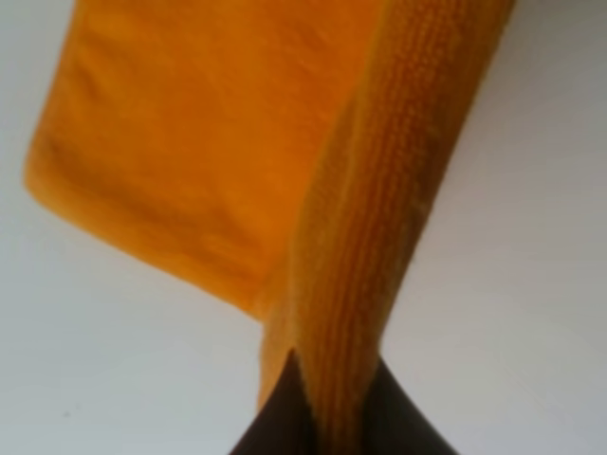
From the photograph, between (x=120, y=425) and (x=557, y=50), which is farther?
(x=120, y=425)

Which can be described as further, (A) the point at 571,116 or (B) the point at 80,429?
(B) the point at 80,429

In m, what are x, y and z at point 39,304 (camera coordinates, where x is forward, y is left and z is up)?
(0.319, 0.144, -0.044)

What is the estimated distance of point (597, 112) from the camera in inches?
9.32

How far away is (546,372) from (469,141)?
4.14 inches

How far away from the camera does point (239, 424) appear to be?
0.958 ft

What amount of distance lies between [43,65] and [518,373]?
0.25 m

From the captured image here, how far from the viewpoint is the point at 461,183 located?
25.4 centimetres

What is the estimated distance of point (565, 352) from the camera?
25.0 cm

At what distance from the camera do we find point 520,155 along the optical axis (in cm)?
24.7

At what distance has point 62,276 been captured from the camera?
313 millimetres

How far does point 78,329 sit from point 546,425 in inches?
9.34

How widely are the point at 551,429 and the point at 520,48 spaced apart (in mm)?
163

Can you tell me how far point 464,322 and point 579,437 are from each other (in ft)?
0.22

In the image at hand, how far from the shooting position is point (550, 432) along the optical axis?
0.25 m

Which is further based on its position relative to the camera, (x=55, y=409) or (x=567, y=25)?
(x=55, y=409)

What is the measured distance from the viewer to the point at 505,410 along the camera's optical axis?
257 mm

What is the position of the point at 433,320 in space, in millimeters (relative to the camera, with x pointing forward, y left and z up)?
(261, -60, -43)

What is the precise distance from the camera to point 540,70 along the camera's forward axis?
24.0cm

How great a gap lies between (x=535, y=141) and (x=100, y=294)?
0.23 meters

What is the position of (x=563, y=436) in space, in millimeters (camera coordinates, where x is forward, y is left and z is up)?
(252, -113, -91)
